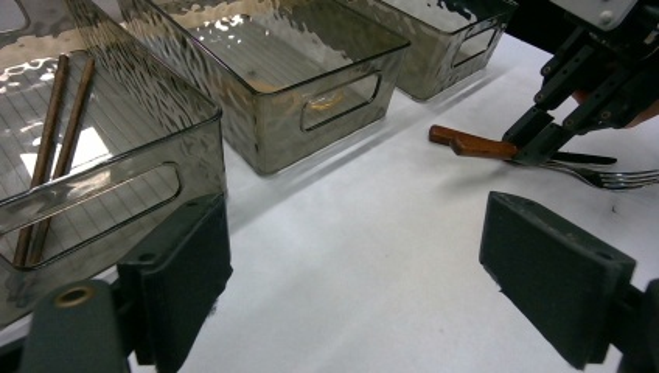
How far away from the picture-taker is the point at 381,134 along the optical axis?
0.318 meters

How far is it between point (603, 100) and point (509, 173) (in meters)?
0.093

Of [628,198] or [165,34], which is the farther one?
[628,198]

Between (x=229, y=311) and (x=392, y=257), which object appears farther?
(x=392, y=257)

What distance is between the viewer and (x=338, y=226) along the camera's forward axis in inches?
9.52

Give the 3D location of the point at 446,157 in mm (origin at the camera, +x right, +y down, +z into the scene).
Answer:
(107, -27, 307)

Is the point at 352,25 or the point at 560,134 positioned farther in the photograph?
the point at 352,25

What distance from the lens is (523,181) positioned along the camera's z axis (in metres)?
0.300

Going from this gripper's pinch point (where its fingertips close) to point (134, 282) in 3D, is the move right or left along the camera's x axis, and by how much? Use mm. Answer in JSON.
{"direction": "left", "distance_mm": 46}

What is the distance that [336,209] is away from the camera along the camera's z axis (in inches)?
9.93

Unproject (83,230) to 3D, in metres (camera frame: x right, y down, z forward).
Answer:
(-0.156, 0.028, 0.211)

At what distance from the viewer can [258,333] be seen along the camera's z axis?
187 mm

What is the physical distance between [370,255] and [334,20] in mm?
238

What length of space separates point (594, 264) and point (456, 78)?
0.360 meters

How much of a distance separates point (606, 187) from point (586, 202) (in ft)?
0.121

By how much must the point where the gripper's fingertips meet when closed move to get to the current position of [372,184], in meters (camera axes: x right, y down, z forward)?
(0.025, -0.010, 0.160)

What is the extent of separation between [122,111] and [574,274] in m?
0.329

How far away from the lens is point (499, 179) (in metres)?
0.297

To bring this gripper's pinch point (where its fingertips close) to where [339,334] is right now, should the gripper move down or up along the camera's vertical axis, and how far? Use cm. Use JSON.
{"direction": "down", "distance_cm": 7.7}

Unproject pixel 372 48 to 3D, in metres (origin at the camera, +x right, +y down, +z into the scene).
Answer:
(0.040, -0.128, 0.313)

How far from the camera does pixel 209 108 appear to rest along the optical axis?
7.83 inches

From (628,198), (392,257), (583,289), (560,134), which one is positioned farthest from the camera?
(628,198)

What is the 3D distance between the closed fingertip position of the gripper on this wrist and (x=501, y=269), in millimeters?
46

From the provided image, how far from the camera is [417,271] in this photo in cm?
22.6

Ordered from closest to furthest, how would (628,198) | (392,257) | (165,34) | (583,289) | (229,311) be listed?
(583,289) → (229,311) → (392,257) → (165,34) → (628,198)

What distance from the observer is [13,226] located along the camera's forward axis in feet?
0.463

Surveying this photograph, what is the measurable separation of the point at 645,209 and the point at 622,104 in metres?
0.137
